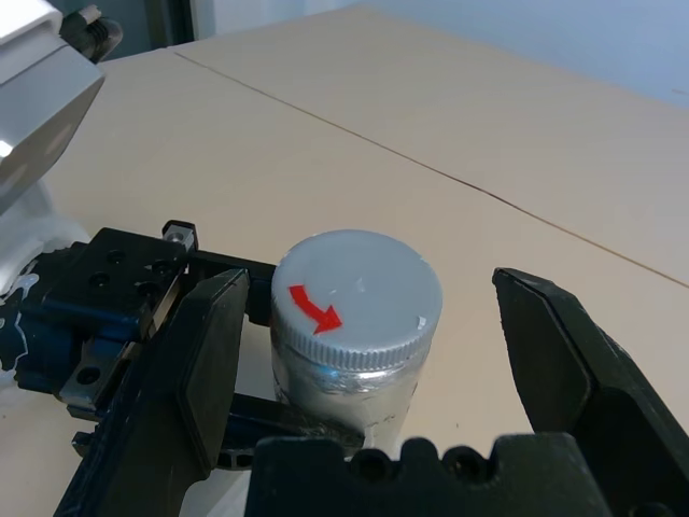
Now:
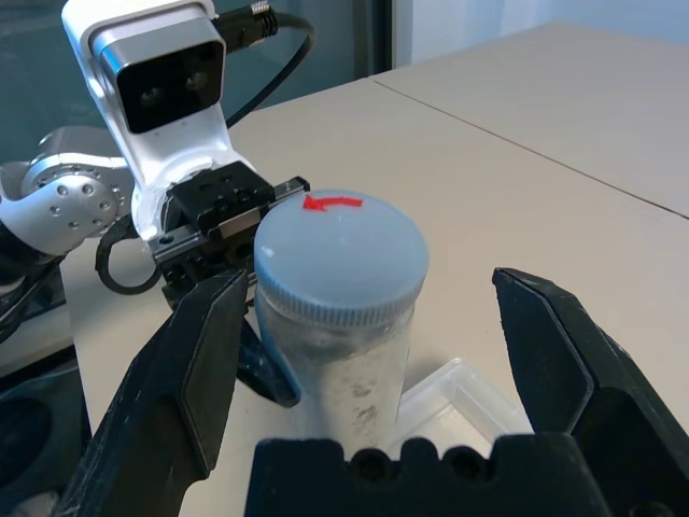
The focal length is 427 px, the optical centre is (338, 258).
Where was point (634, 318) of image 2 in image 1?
[474, 304]
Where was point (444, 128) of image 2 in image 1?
[263, 110]
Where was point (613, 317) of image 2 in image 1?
[456, 306]
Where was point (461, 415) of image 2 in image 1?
hidden
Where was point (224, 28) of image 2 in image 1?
moved
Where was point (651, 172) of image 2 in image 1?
[461, 156]
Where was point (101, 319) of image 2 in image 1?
out of view
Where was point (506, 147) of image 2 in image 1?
[330, 131]
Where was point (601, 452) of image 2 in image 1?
on the gripper
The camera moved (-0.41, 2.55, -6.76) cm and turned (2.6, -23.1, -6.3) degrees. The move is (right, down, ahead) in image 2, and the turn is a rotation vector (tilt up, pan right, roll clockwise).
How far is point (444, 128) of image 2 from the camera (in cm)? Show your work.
Match in image 1: (263, 110)
Lens distortion: small
Corrected for the turn = (263, 110) rotated by (-2.6, 23.1, 6.3) degrees = (453, 131)
Shift in x = 453 - 444 = 9 px, too small to triangulate
Depth by eye: about 70.0 cm
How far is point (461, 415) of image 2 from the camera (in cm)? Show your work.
Match in image 1: hidden, so can't triangulate
Depth by eye: about 31.4 cm
